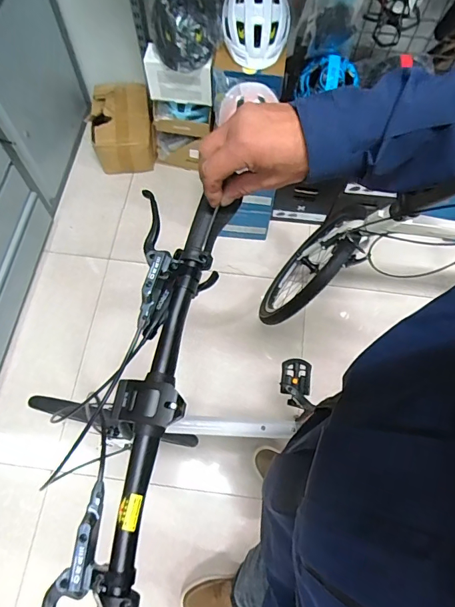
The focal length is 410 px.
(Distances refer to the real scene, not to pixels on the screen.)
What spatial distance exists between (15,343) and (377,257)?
1.30 m

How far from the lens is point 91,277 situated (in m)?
1.57

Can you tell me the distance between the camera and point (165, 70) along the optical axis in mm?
1329

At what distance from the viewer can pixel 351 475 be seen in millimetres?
257

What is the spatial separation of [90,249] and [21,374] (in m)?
0.53

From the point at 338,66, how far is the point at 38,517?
1633 millimetres

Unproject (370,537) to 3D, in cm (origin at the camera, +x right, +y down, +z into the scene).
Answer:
(8.1, 13.3, 23.3)

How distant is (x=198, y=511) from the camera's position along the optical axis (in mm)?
1253

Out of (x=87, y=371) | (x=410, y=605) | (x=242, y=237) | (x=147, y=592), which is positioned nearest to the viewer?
(x=410, y=605)

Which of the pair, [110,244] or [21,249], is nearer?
[21,249]

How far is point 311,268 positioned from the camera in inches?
52.89

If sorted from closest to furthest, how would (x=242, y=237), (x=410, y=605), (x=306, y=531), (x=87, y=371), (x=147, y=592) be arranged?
1. (x=410, y=605)
2. (x=306, y=531)
3. (x=147, y=592)
4. (x=87, y=371)
5. (x=242, y=237)

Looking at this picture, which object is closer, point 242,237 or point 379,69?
point 379,69

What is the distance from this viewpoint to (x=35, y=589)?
114.7 cm

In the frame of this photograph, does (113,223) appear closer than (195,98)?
No

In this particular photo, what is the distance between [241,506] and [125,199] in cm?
123.1

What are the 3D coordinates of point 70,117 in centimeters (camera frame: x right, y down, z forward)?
(-59.4, -70.2, 155.5)

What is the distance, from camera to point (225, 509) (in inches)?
49.51

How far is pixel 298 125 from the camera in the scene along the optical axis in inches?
14.76

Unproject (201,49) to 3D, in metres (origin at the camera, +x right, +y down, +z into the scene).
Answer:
(-0.082, -0.789, 1.280)

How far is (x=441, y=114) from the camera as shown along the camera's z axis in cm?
35.7

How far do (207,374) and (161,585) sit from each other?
617mm

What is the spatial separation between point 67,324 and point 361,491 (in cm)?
138.5
